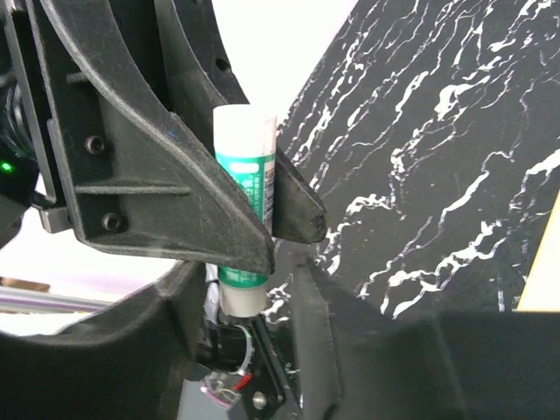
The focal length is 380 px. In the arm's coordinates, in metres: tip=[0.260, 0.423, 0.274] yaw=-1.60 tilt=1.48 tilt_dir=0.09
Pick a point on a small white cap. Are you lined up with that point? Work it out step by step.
Small white cap: pixel (243, 302)
Going straight down, the gripper lands at: (246, 258)
Offset right in the image ~ 0.007 m
Offset up in the image ~ -0.021 m
Image right, in the arm's axes = (cos(yaw), sin(yaw)) = (cos(-1.60), sin(-1.60)) = (-0.029, -1.000)
Image up, in the arm's axes = (-sin(yaw), cos(yaw)) = (1.000, -0.029)
Move = offset right * image right + offset up * image up = 0.007 * (-0.029, -1.000) + (-0.021) * (1.000, -0.029) = (-0.021, -0.006) m
Goal = tip + move = (0.260, 0.423) + (-0.021, -0.006) = (0.239, 0.417) m
Length of the move = sqrt((-0.021)**2 + (-0.006)**2) = 0.022 m
Lined up (within 0.02 m)? 0.022 >= 0.02, so no
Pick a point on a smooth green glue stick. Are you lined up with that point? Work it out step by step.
Smooth green glue stick: pixel (243, 122)
Going straight down, the gripper lands at: (246, 258)
Offset right in the image ~ 0.045 m
Offset up in the image ~ 0.017 m
Image right, in the arm's axes = (cos(yaw), sin(yaw)) = (cos(-1.60), sin(-1.60)) = (-0.029, -1.000)
Image up, in the arm's axes = (-sin(yaw), cos(yaw)) = (1.000, -0.029)
Move = offset right * image right + offset up * image up = 0.045 * (-0.029, -1.000) + 0.017 * (1.000, -0.029) = (0.016, -0.045) m
Goal = tip + move = (0.260, 0.423) + (0.016, -0.045) = (0.276, 0.378) m
Length of the move = sqrt(0.016**2 + (-0.045)**2) = 0.048 m
Lined up (within 0.02 m)? 0.048 >= 0.02, so no
